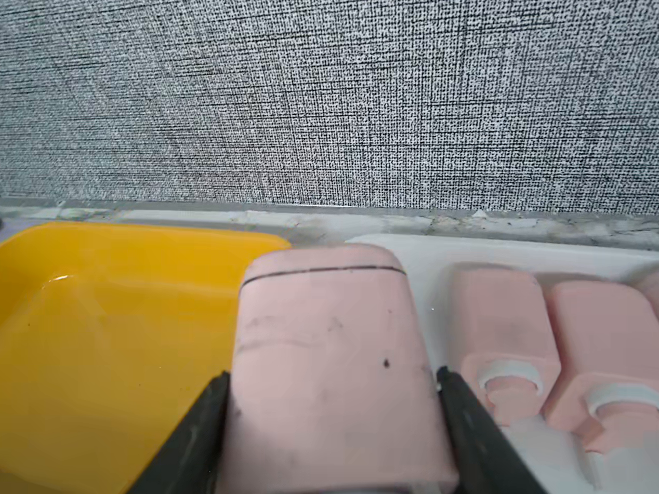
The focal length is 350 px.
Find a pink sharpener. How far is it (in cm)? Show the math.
Location: (326, 321)
Opposite edges: (230, 373), (430, 368)
Span in pixels = √((430 - 230)² + (373 - 368)²) = 200 px
Actual span ≈ 4.7 cm
Distance = focal length × actual span / span in pixels = 350 × 4.7 / 200 = 8.2 cm
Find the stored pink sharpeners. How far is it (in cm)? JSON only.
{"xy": [607, 348], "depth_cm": 20.0}
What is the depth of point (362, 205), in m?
0.47
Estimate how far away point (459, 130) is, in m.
0.38
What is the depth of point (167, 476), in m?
0.06
